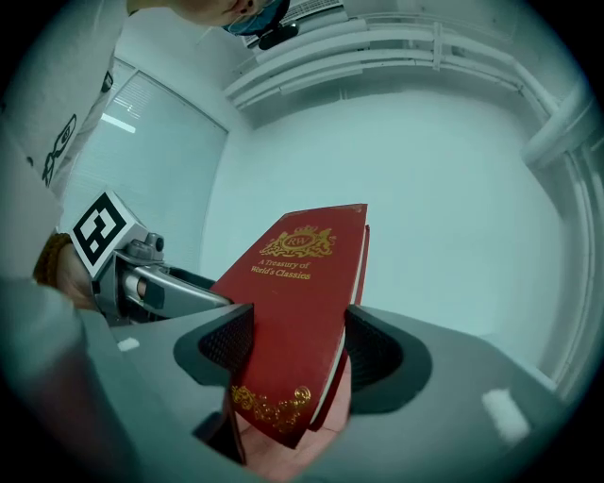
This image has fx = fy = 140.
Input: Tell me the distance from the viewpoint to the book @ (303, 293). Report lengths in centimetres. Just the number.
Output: 10.4
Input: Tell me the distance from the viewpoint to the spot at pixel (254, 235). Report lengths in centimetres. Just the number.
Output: 125.5
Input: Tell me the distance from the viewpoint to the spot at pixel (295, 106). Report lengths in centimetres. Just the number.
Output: 131.0
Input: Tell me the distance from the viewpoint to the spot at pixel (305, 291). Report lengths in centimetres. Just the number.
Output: 10.5
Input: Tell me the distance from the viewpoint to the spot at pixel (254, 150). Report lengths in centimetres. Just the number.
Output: 144.4
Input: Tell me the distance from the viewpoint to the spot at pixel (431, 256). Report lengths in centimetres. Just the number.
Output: 68.5
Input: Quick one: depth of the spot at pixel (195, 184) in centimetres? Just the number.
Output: 105.5
